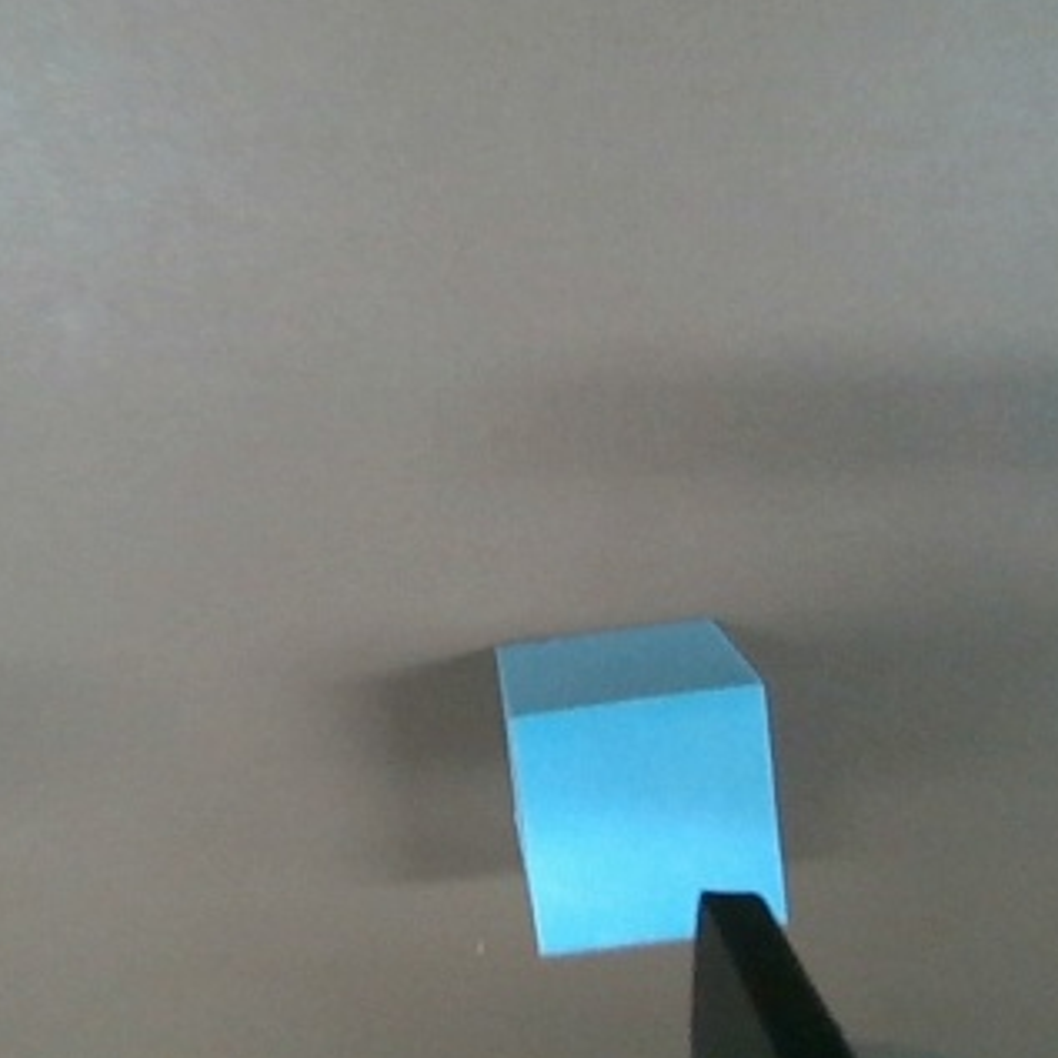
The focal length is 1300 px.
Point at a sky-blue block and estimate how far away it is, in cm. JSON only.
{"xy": [635, 729], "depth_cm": 30.5}
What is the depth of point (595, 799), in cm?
30.7
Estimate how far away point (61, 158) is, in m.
0.347
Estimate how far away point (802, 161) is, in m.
0.343
